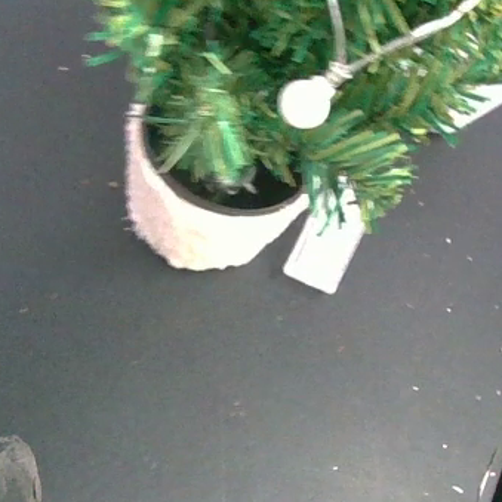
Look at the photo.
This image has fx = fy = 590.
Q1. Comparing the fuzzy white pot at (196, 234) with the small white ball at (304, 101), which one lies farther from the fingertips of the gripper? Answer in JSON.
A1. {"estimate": "fuzzy white pot"}

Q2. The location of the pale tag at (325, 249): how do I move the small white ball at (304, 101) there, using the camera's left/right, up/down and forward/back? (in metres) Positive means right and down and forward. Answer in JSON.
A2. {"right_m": 0.012, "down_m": 0.041, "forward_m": 0.199}

